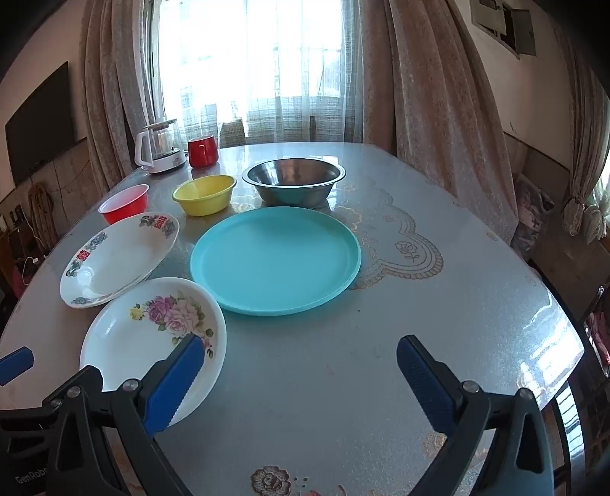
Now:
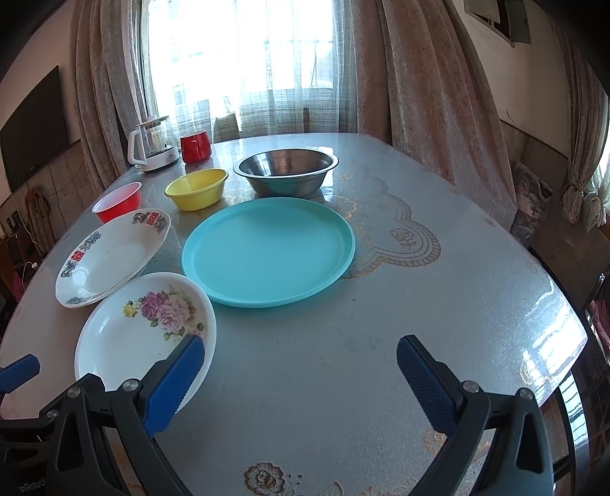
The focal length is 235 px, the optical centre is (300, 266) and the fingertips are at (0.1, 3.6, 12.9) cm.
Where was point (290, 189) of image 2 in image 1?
[297, 199]
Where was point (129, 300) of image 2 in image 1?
[136, 303]
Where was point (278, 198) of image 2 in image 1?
[285, 207]
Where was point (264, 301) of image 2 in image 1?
[272, 310]
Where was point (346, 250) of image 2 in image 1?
[352, 262]
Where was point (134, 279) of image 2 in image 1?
[142, 283]
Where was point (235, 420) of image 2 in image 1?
[242, 424]
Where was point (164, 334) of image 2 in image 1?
[172, 339]
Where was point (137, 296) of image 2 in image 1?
[144, 300]
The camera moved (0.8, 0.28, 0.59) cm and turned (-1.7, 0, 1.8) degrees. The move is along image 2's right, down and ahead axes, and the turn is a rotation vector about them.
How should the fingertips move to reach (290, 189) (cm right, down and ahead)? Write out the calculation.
Match in image 1: (297, 199)
Lens distortion: small
With the camera's turn undone = (297, 199) rotated by (1.7, 0, -1.8) degrees = (295, 192)
Parallax in x = 295 - 290 = 5 px, too small to triangulate
Estimated depth ≈ 33.5 cm
Right of the camera ≈ -1.5 cm
Down from the camera ≈ -11.5 cm
From the fingertips = (right, down, depth) - fingertips = (-1.5, -11.5, 33.5) - (0.1, 3.6, 12.9) = (-1.6, -15.1, 20.6) cm
Would closing now pinch that exact spot? no
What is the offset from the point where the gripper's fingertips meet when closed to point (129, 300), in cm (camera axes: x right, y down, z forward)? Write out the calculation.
Match in image 1: (136, 303)
Lens distortion: too large to triangulate
Estimated depth ≈ 19.5 cm
Right of the camera ≈ -17.8 cm
Down from the camera ≈ 3.5 cm
From the fingertips = (right, down, depth) - fingertips = (-17.8, 3.5, 19.5) - (0.1, 3.6, 12.9) = (-17.9, -0.1, 6.6) cm
Would closing now pinch that exact spot? no
